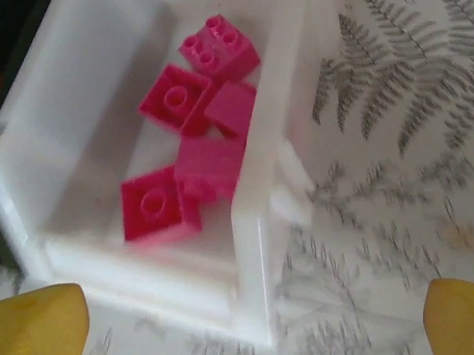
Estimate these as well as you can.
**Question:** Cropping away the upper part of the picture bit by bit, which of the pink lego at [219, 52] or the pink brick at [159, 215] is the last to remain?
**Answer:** the pink brick

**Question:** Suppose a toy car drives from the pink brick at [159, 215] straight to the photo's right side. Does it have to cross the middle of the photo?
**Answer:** yes

